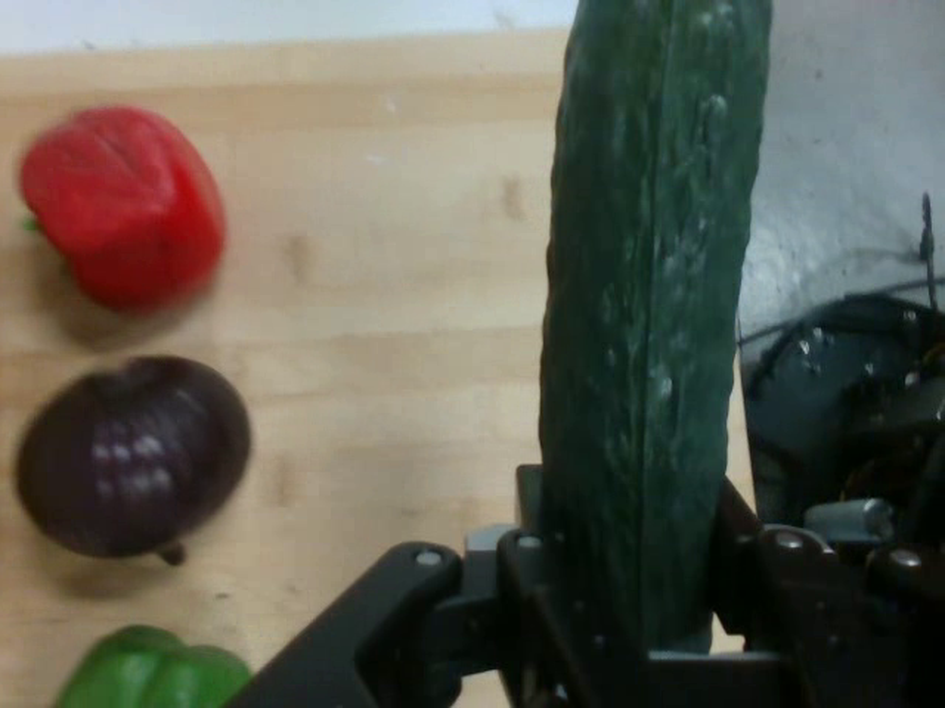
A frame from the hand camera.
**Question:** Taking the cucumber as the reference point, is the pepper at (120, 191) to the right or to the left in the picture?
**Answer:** left

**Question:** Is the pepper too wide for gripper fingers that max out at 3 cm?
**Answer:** yes

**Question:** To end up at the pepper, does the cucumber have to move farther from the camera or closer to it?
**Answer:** farther

